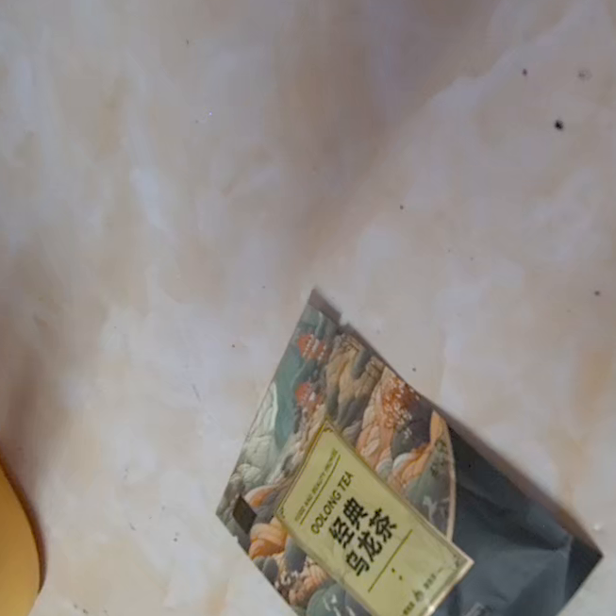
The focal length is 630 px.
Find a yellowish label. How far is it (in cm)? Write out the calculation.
Pixel: (355, 524)
Edge pixels: (299, 472), (438, 605)
Span in the image = √((438 - 299)² + (605 - 472)²) = 192 px
True span ≈ 5.0 cm
Distance from the camera = focal length · true span / span in the image = 630 · 5.0 / 192 = 16.4 cm
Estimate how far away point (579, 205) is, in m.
0.125
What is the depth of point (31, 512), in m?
0.256
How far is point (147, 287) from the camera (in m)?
0.191
